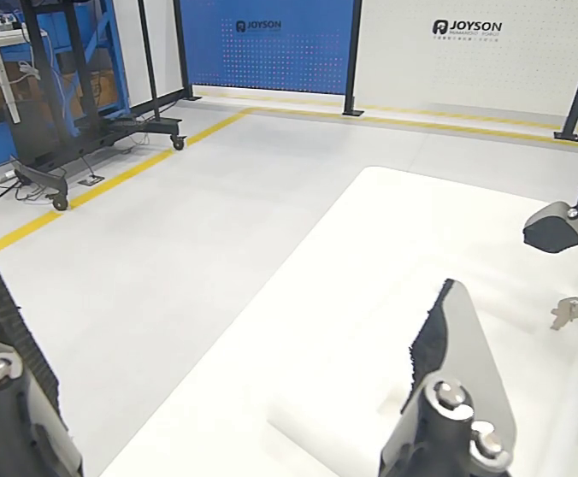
Tell me how far into the scene the spot at pixel column 427, row 92 sits, measured from the camera. In m, please. Format: JSON
Answer: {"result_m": 3.18}
What's the range from the camera to the spot at pixel column 377, row 188 in m? Format: JSON
Answer: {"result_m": 0.76}
Depth estimate for the spot at pixel column 275, row 56, please. In m, please. Format: JSON
Answer: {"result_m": 3.45}
What's the camera-distance offset of the spot at pixel column 519, row 18 beyond the spot at pixel column 563, row 242 in m? Format: JSON
Answer: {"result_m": 2.34}
Depth reading at the spot at pixel column 213, row 297 in m? Format: JSON
Answer: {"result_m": 1.41}
From the spot at pixel column 427, row 92, how far is the spot at pixel column 563, row 242 in m? Format: JSON
Answer: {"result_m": 3.07}
